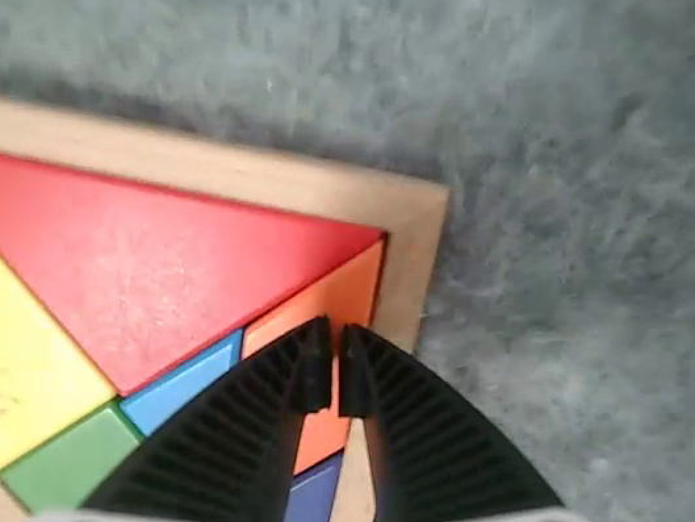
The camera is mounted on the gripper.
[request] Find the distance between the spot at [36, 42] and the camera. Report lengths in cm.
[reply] 12.6 cm
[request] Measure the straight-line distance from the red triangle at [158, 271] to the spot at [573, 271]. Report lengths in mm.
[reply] 89 mm
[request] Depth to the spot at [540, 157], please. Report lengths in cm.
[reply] 12.3 cm
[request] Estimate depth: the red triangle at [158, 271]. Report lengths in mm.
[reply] 128 mm
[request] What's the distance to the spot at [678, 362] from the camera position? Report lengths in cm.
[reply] 13.4 cm
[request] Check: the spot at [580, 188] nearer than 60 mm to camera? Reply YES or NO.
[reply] NO
